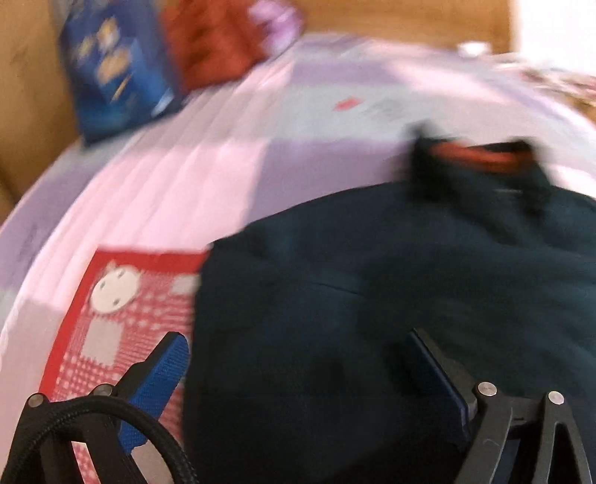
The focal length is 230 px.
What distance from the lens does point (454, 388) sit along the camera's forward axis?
59mm

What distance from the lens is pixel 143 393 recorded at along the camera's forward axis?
0.059 meters

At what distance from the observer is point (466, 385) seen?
0.057 m

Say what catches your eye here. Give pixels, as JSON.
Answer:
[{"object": "bed", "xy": [209, 178]}, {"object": "orange-lined collar", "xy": [476, 154]}]
